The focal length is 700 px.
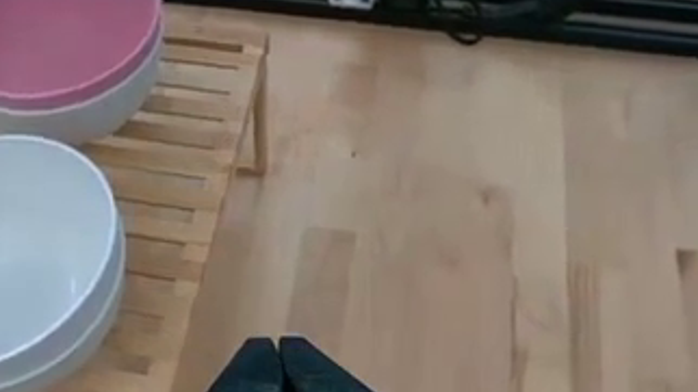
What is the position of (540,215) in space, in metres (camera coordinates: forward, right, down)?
(0.694, 0.174, 0.020)

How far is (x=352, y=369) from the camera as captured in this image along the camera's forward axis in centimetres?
58.4

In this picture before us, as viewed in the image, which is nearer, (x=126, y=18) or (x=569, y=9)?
(x=126, y=18)

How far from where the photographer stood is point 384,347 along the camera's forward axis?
599mm

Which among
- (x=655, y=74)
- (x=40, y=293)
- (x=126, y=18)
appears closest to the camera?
(x=40, y=293)

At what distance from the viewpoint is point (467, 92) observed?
0.779 metres

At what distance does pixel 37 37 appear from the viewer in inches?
18.03

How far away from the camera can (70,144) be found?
43.1 cm

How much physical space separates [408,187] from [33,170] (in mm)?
395

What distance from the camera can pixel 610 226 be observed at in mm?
694

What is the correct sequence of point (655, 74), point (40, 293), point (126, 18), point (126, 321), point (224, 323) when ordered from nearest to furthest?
point (40, 293), point (126, 321), point (126, 18), point (224, 323), point (655, 74)

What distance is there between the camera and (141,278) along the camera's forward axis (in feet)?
1.408

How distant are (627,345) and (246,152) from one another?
1.247 feet

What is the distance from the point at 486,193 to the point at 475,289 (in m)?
0.106

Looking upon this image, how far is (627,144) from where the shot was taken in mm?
755

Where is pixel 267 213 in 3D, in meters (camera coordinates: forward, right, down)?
(0.665, -0.079, 0.017)

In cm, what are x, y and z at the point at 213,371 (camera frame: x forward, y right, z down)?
(57.0, -11.3, 14.7)

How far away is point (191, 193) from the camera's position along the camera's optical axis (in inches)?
18.47

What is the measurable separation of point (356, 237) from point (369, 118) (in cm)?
14.6

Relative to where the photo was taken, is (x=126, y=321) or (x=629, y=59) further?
(x=629, y=59)

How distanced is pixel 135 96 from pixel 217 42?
131 millimetres

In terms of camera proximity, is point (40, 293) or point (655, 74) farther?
point (655, 74)

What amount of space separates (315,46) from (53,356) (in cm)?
55.2
